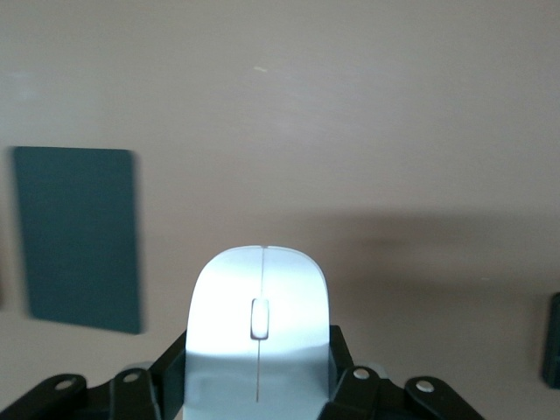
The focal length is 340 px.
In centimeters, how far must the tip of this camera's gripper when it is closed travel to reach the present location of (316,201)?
17.7

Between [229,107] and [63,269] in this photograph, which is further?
[63,269]

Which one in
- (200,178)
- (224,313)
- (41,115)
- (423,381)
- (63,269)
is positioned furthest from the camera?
(63,269)

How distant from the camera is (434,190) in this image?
0.973 feet

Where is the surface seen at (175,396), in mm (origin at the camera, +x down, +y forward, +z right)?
(68, 125, -40)

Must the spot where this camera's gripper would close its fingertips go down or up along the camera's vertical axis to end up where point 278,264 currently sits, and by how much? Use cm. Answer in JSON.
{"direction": "up", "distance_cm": 4.1}

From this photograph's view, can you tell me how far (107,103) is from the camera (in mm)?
346

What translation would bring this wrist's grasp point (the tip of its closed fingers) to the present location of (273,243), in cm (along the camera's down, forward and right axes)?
(-3.3, 17.1, 0.1)

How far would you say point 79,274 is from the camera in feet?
1.273

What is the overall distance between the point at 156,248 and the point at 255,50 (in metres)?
0.223

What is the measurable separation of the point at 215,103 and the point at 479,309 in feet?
1.016

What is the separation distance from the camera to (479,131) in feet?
0.924

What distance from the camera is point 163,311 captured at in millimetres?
375

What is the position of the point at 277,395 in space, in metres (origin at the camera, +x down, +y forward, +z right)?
(0.073, 0.134, -0.002)

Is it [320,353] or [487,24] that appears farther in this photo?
[487,24]

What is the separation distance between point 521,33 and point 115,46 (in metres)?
0.362

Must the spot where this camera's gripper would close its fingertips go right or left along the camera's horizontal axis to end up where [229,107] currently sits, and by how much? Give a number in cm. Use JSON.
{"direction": "left", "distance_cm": 4.0}

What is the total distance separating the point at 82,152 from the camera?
0.361 meters

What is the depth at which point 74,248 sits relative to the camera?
38.3 centimetres

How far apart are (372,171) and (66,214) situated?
33.3cm

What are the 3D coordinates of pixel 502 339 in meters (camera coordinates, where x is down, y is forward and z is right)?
(0.114, 0.306, 0.200)

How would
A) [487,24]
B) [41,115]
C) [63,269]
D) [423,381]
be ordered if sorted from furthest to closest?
[63,269] → [41,115] → [487,24] → [423,381]

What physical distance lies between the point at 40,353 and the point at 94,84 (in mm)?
336

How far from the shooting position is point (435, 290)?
12.22 inches

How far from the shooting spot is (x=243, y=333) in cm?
13.5

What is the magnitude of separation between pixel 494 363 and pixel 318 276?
26.8cm
